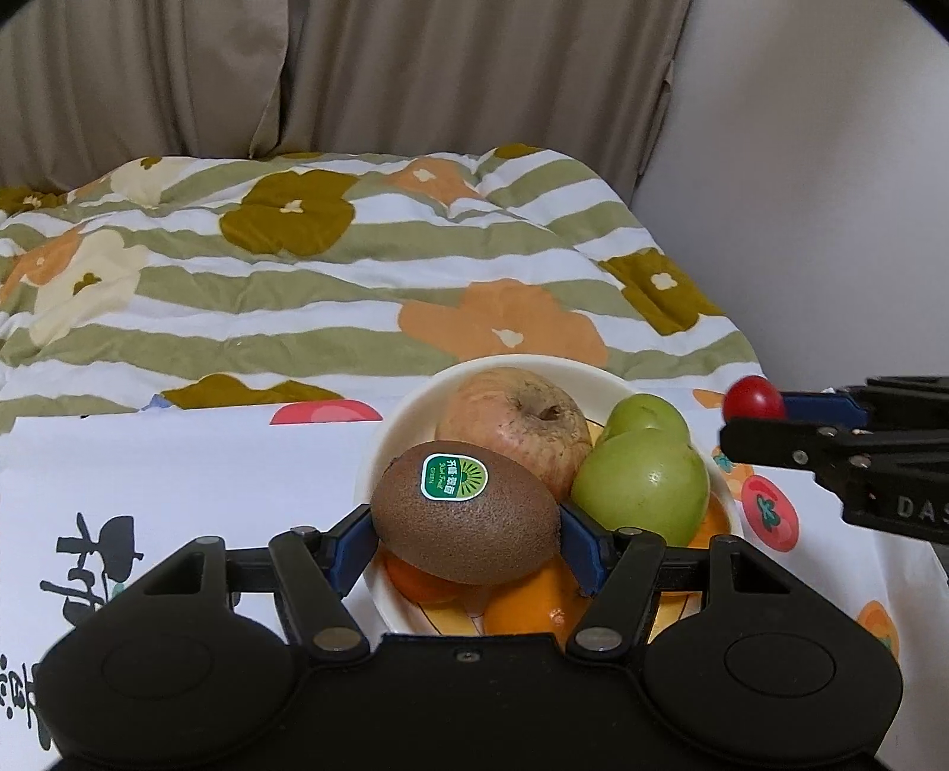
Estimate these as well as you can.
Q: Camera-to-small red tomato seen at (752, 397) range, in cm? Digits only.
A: 15.3
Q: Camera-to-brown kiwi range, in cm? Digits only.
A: 13.4
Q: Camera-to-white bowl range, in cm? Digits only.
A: 26.3
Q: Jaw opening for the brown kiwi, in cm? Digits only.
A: 4.5
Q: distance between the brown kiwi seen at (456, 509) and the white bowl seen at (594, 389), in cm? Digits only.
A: 15.9
